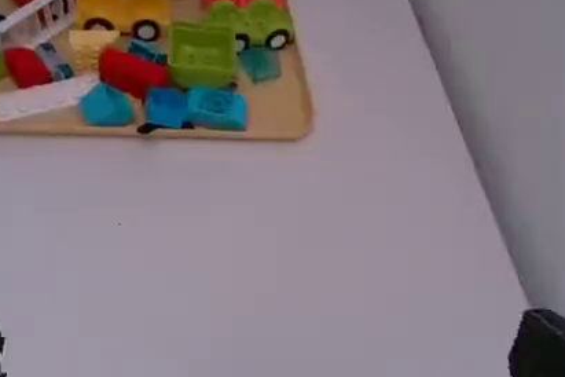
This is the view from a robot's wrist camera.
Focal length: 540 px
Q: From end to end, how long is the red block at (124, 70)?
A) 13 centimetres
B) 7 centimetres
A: B
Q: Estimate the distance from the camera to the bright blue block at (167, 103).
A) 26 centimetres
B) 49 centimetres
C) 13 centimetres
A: B
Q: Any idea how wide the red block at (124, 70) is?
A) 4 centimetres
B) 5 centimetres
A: A
